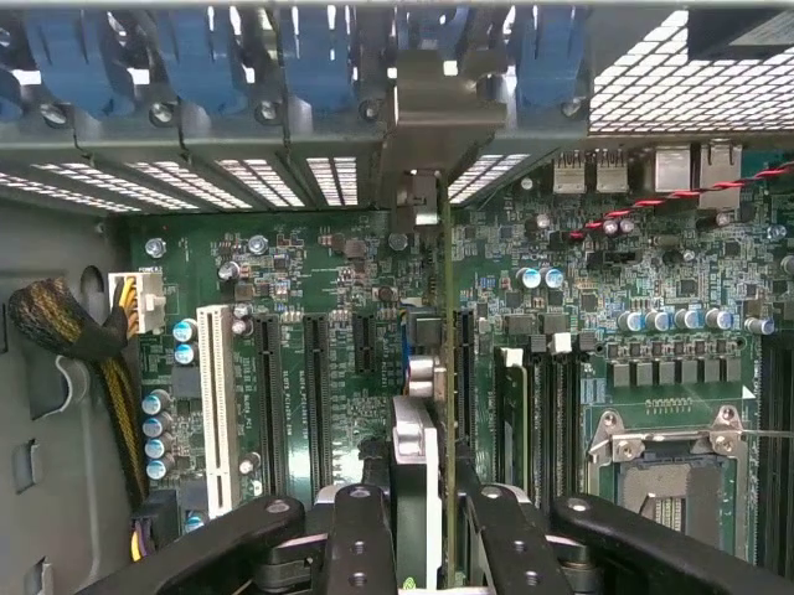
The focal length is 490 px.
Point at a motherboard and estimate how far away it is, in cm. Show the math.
Pixel: (608, 358)
Edge pixels: (140, 364), (759, 371)
Span in the image = sqrt((759 - 140)^2 + (371 - 364)^2) = 619 px
True span: about 27.5 cm
Depth = focal length * true span / span in the image = 490 * 27.5 / 619 = 21.8 cm
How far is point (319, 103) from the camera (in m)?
0.091
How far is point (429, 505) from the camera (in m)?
0.121
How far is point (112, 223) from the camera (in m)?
0.197
